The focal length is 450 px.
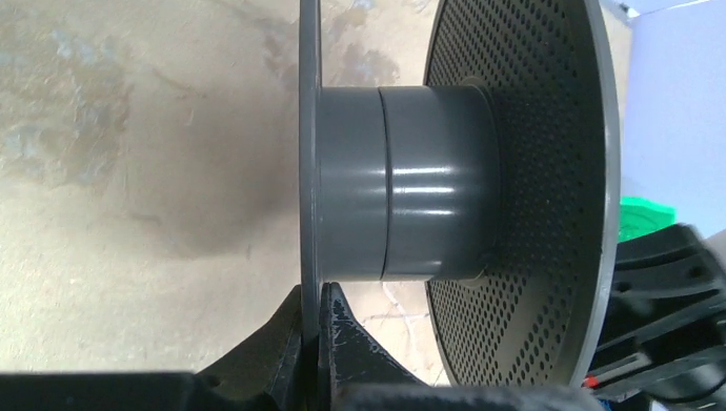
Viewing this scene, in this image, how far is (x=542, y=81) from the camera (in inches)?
4.57

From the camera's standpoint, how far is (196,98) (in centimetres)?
26.7

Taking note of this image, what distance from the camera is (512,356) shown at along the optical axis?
0.13m

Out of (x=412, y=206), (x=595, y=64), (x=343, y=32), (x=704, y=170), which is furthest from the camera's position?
(x=704, y=170)

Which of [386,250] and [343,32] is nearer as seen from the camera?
[386,250]

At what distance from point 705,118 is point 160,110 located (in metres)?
0.75

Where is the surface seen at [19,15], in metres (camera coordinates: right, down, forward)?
(-0.163, -0.090, 0.206)

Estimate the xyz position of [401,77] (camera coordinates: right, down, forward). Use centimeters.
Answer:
(3.2, -10.7, 38.3)

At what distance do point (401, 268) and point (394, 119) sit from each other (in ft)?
0.15

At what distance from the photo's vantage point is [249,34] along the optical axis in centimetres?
28.7

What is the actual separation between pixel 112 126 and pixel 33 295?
95 millimetres

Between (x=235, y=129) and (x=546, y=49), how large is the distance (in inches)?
8.37

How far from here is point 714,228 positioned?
0.66 metres

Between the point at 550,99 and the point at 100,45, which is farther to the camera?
the point at 100,45

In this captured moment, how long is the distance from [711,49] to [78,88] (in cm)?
81.2

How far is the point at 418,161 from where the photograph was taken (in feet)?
0.43

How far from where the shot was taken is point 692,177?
0.68 metres

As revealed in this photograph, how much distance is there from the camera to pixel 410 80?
391 mm

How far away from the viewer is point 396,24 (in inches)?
14.75

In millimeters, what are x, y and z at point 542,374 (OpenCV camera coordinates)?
(45, 43, 115)

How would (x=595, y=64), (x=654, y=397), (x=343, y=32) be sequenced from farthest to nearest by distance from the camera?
(x=343, y=32), (x=654, y=397), (x=595, y=64)

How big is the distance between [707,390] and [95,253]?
13.44 inches
